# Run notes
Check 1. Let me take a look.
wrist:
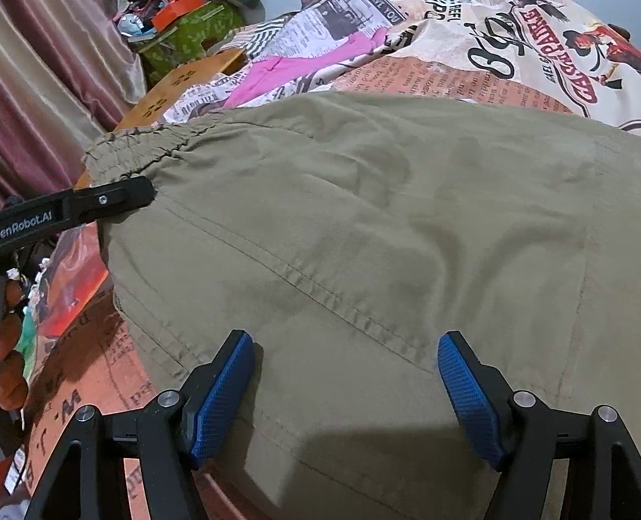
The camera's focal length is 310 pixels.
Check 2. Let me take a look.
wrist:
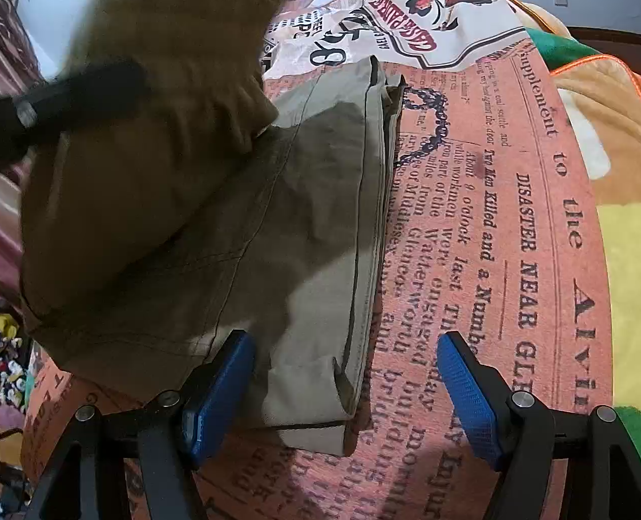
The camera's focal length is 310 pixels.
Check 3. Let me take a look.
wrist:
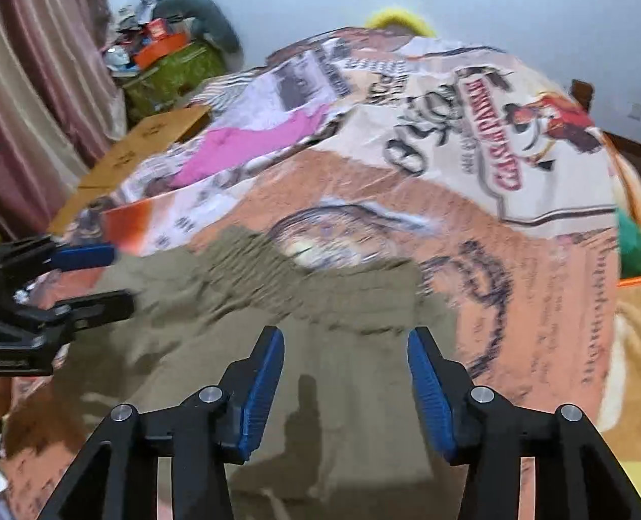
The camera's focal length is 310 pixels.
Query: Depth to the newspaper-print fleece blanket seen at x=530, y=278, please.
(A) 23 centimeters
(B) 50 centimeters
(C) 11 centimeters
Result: A
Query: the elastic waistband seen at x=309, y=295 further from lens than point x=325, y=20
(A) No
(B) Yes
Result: A
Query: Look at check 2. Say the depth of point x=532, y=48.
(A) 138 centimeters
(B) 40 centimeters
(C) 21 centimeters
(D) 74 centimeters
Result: C
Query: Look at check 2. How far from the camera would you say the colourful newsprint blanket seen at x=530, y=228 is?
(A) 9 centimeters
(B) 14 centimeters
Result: B
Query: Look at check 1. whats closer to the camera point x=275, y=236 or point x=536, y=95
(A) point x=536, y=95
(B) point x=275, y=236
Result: B
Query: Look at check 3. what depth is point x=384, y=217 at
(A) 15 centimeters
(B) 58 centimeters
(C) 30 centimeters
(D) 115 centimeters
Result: C
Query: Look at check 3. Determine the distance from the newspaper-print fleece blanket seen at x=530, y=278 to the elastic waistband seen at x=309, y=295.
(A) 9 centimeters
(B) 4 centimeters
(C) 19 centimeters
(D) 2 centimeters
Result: C
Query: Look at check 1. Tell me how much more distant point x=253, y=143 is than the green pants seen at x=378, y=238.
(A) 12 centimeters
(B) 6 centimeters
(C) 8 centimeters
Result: B
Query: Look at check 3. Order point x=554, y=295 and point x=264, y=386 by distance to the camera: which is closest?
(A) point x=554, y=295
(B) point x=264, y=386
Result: B
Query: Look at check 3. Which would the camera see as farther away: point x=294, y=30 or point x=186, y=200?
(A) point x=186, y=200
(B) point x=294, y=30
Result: B
